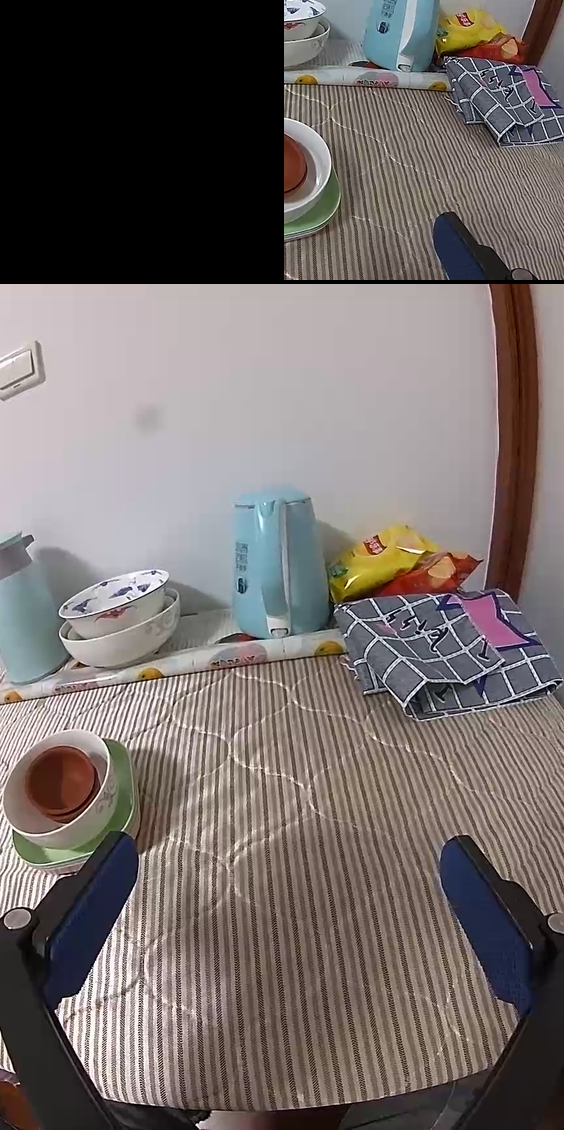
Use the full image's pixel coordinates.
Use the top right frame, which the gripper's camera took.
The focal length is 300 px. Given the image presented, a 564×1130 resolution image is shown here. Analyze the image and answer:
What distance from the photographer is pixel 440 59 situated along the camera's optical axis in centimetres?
63.6

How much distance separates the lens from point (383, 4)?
20.00 inches

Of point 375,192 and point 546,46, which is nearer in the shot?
point 375,192

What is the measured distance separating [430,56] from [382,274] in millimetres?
435

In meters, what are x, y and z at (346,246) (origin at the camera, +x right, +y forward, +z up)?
(-0.078, 0.300, -0.116)

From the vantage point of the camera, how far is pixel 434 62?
643 millimetres

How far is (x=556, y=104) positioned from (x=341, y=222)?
0.53m

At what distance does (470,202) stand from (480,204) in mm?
16

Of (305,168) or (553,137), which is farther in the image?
(553,137)

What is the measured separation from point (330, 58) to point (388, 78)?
0.14 meters

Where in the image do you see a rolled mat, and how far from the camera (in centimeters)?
[293,78], 45.1 centimeters

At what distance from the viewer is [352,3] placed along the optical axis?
590 millimetres

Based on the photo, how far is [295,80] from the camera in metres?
0.45

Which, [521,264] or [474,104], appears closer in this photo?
[521,264]

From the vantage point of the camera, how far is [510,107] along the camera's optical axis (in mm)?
562

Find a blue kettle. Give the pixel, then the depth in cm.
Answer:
(401, 15), 50.0 cm

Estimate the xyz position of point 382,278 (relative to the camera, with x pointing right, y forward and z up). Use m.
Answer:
(-0.036, 0.288, -0.146)

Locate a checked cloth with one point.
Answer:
[510, 102]

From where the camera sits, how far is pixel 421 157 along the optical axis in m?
0.44

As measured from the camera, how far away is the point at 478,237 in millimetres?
367
